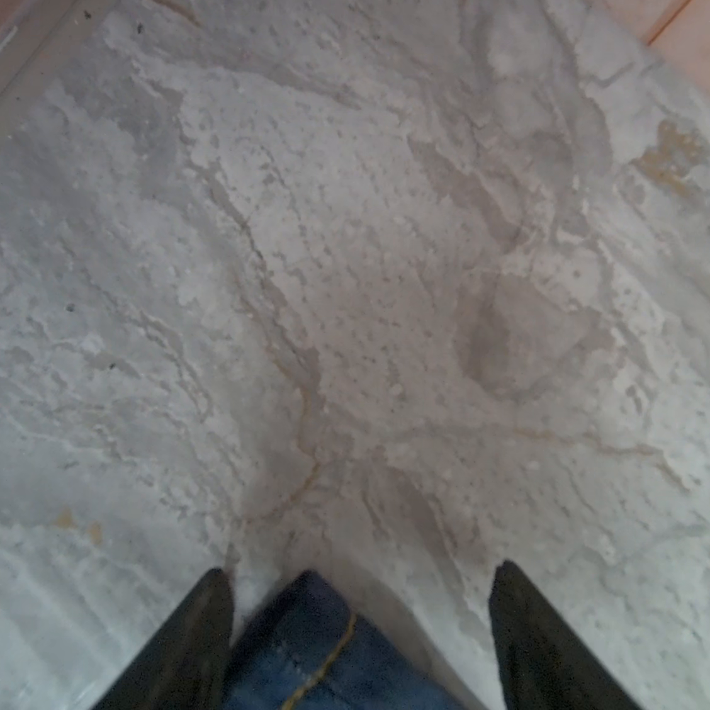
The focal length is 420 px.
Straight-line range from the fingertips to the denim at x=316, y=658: 2 cm.
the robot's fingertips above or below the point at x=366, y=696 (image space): Above.
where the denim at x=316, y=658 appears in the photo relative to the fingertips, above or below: Below.
